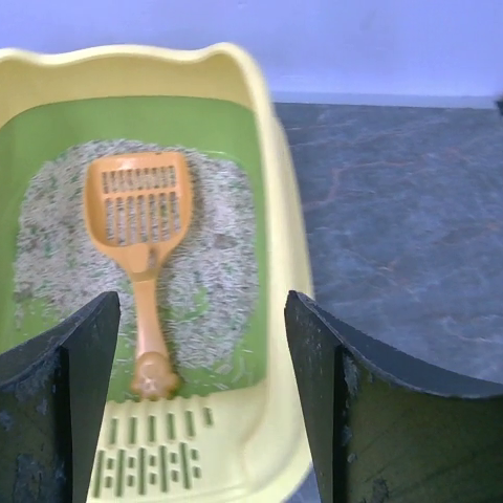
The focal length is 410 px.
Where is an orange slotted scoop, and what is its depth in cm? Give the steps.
Pixel: (137, 196)
Edges: (138, 153), (138, 393)
Size in pixels = 393 - 153 = 240 px
Real size ≈ 23.1 cm
Distance = focal length · real size / size in pixels = 410 · 23.1 / 240 = 39.5 cm
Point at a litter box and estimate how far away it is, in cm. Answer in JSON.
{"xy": [233, 444], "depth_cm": 24.5}
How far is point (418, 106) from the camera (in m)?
0.49
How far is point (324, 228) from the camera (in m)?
0.42
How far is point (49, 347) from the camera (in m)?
0.10
